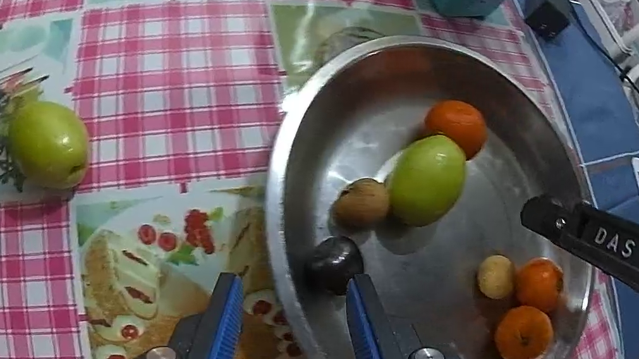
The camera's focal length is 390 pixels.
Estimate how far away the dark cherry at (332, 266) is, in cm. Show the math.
Actual size ≈ 2.9 cm
Opposite edges: (315, 287), (354, 242)
Size in pixels = √((354 - 315)² + (287 - 242)²) = 60 px
Distance = focal length × actual size / size in pixels = 390 × 2.9 / 60 = 18.9 cm
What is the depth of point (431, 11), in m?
0.29
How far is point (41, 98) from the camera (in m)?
0.19
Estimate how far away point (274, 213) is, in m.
0.17
